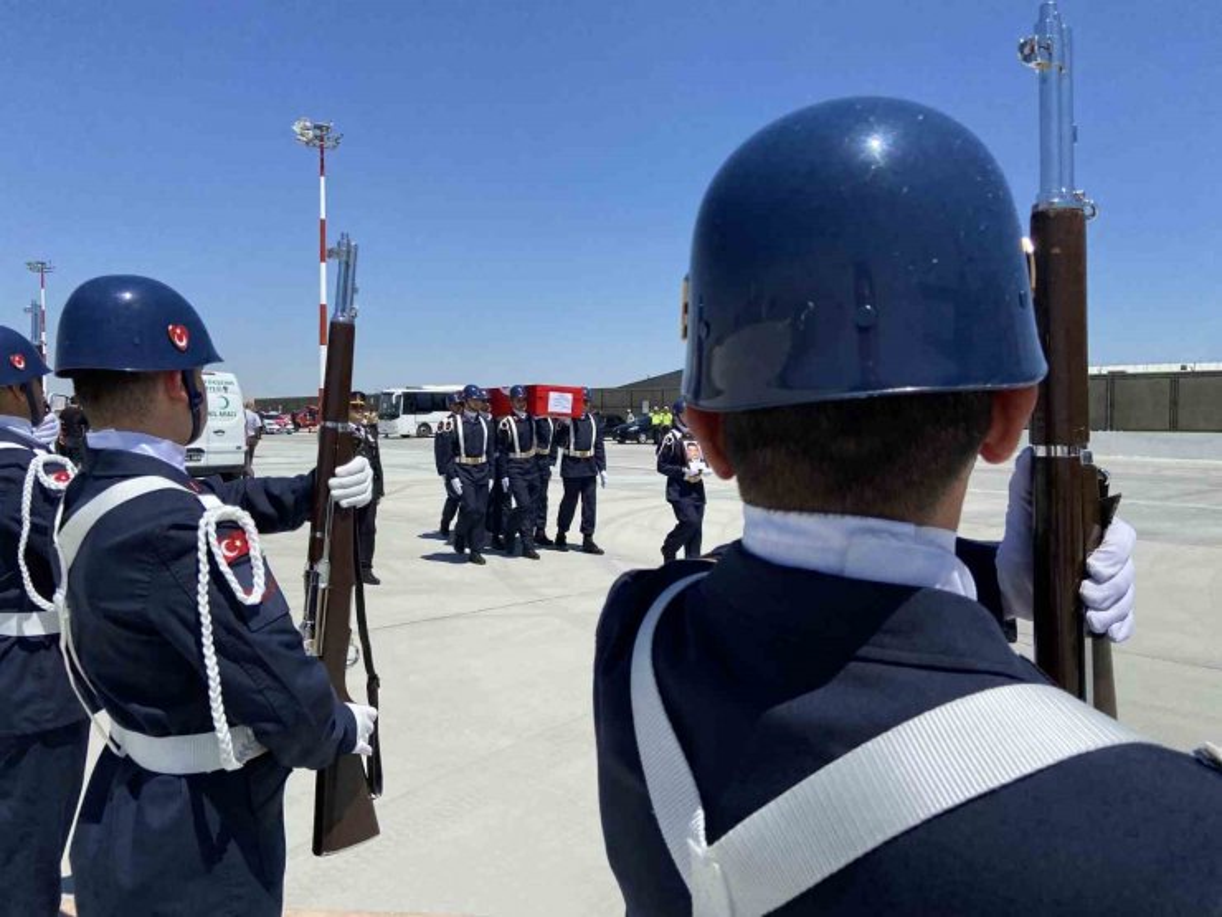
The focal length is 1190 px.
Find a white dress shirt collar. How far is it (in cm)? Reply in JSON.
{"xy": [857, 549], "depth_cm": 87.6}
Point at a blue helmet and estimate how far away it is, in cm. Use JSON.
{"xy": [857, 263], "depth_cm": 89.3}
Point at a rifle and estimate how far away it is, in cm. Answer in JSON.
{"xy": [341, 580], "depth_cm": 186.1}
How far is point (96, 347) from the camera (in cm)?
154.4
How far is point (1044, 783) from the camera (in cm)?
79.0
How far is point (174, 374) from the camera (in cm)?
160.4
